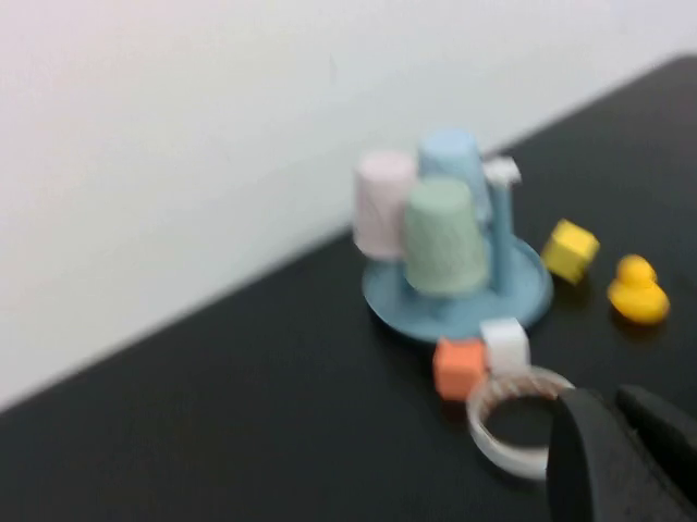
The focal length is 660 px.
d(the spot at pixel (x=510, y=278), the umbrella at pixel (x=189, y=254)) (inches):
can't see any umbrella
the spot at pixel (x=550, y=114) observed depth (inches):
41
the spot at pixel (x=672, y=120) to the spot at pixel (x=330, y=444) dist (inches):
30
